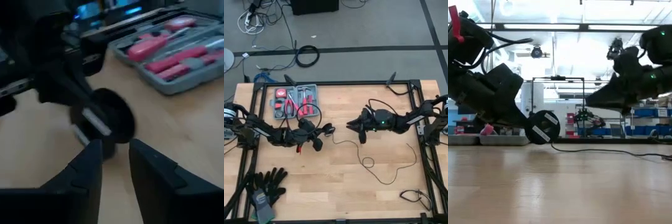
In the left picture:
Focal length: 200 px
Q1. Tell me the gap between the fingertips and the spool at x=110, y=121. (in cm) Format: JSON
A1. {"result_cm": 9.0}

